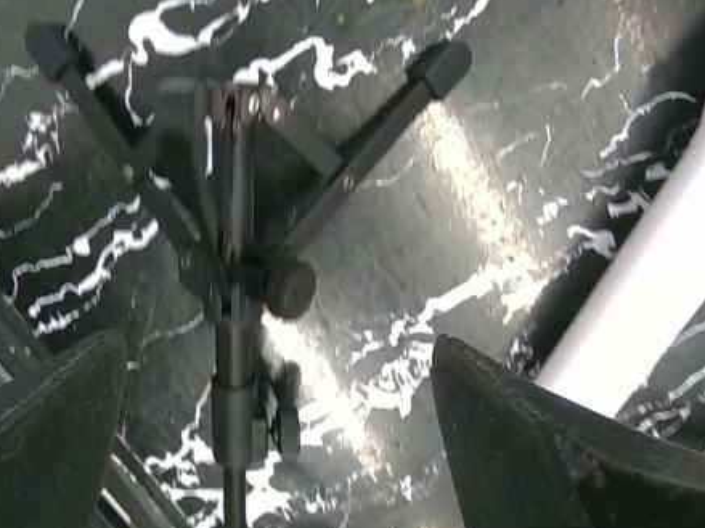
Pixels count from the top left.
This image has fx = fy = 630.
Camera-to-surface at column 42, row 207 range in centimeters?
25.3 cm
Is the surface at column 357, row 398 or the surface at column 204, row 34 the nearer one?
the surface at column 204, row 34
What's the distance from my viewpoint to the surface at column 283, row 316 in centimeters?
22.5 cm
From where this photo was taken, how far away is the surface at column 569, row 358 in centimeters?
26.2 cm
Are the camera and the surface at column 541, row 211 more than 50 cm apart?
no
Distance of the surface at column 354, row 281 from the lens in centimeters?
27.2 cm
